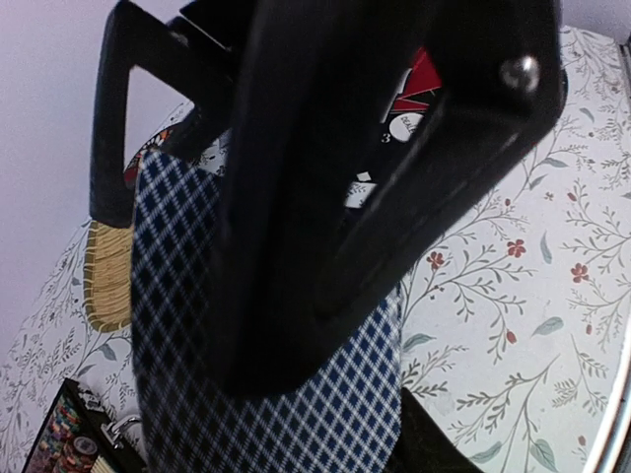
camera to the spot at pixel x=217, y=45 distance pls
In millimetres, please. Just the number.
112

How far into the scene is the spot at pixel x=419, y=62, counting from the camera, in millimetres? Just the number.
416

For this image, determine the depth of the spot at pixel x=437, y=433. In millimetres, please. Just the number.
65

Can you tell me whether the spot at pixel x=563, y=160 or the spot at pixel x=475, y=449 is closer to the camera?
spot at pixel x=475, y=449

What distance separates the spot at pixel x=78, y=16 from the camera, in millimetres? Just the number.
351

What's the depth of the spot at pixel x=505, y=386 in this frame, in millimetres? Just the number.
201

